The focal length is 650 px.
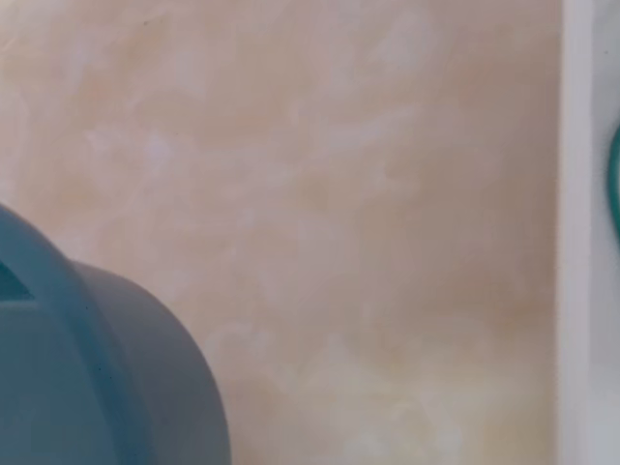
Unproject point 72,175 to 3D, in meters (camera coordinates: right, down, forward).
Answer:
(-0.097, -0.022, 0.256)

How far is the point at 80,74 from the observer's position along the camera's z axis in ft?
0.889

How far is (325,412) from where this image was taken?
0.696ft

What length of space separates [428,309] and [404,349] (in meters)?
0.014

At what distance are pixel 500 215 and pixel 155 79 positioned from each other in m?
0.135

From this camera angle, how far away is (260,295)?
0.748ft

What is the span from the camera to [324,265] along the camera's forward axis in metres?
0.228

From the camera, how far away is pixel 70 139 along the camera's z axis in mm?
262

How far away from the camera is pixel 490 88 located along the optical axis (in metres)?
0.239

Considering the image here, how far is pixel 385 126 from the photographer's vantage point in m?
0.241

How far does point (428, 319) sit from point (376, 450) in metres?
0.041

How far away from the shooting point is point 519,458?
202 millimetres

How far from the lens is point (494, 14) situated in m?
0.247

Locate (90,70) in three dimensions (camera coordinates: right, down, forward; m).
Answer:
(-0.094, -0.064, 0.271)

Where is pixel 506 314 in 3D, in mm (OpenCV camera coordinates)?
(55, 25, 215)
